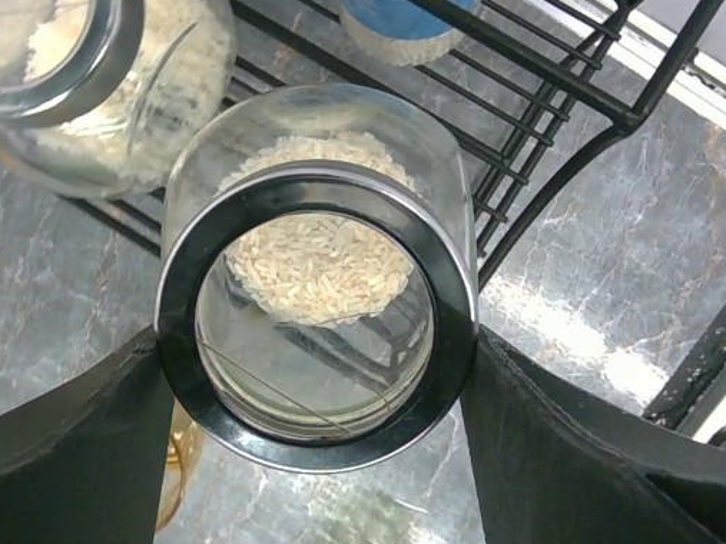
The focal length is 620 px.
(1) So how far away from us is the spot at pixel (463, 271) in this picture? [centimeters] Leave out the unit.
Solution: 12.7
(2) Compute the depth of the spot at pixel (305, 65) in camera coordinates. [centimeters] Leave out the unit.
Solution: 39.9
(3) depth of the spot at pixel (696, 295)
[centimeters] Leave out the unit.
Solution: 41.0
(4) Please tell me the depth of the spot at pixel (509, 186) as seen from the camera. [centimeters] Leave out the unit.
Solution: 40.2
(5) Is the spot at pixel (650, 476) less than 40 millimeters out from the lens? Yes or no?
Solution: No
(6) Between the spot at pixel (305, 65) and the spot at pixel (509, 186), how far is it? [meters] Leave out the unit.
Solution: 0.153
